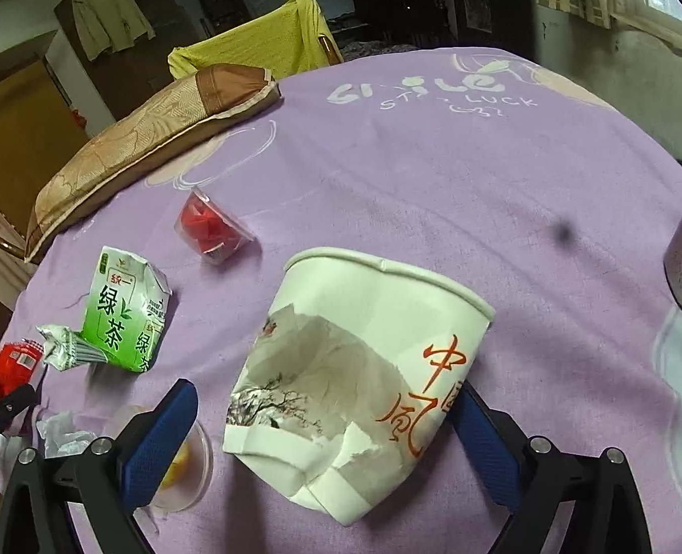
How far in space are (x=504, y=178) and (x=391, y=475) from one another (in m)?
0.19

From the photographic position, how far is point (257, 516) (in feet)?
0.30

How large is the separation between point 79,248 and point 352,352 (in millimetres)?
423

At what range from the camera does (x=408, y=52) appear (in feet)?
1.41

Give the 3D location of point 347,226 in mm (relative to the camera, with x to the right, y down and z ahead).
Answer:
(4, -30, 182)

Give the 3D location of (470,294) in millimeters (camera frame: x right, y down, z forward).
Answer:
(37, 5, 83)

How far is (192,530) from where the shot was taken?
8.8 centimetres

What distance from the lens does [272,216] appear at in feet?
0.68

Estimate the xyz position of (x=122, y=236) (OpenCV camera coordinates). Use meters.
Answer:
(-0.236, -0.048, 0.272)

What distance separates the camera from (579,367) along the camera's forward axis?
97mm

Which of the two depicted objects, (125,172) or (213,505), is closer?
(213,505)

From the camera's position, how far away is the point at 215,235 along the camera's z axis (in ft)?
0.56

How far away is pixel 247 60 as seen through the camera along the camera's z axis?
0.85 meters

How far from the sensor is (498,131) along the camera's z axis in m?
0.22

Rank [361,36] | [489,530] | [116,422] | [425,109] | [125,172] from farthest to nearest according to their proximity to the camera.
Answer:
1. [361,36]
2. [125,172]
3. [425,109]
4. [116,422]
5. [489,530]

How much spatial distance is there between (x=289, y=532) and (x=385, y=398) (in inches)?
2.82

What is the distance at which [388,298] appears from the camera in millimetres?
87

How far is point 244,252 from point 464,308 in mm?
147

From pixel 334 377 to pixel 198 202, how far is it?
145mm

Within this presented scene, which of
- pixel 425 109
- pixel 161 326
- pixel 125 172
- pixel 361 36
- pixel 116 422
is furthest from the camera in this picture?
pixel 361 36

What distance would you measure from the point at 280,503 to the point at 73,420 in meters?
0.17

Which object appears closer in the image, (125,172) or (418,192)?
(418,192)

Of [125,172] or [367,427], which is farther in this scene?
[125,172]
